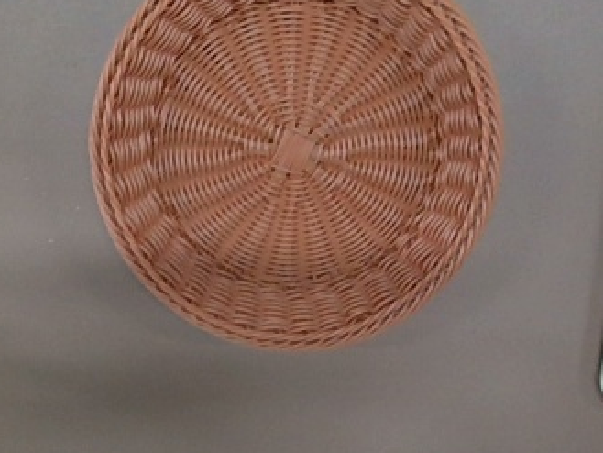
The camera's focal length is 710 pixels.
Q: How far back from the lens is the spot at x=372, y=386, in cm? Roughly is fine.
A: ~61 centimetres.
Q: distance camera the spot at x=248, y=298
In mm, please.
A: ~559 millimetres.
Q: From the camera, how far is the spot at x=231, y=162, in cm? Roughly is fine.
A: ~56 centimetres.
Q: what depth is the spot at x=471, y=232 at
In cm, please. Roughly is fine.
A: ~52 centimetres.
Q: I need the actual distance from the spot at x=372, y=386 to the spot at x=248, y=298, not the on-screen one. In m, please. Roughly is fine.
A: ~0.14 metres.
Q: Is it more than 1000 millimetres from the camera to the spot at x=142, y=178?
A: No.
